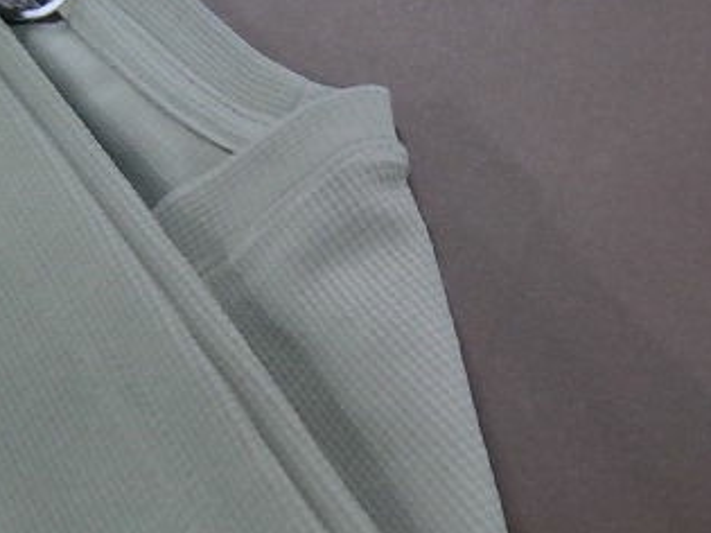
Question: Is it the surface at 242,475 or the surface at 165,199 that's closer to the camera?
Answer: the surface at 242,475

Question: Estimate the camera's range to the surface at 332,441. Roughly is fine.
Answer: about 22 cm

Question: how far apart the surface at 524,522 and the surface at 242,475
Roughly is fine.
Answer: about 6 cm

